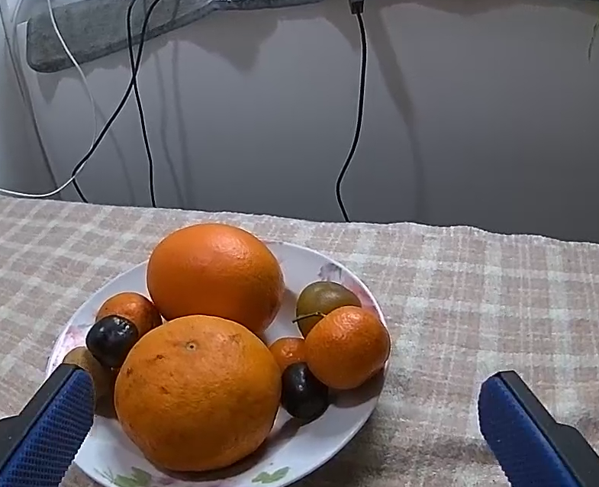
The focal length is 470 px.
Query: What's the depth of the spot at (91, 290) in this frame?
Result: 0.327 meters
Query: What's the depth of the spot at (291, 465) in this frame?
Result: 0.176 meters
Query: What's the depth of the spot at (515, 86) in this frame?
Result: 0.401 meters
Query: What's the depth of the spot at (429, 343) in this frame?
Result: 0.258 meters
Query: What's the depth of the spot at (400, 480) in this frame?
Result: 0.191 meters
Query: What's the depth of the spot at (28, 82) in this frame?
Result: 0.568 meters
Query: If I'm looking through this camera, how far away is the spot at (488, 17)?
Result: 0.371 meters
